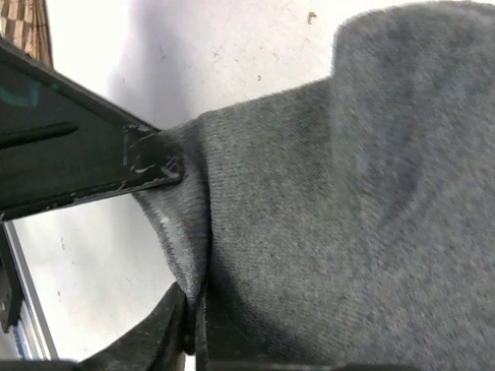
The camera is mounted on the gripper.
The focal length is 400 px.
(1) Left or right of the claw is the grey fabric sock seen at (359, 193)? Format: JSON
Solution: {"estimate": "right"}
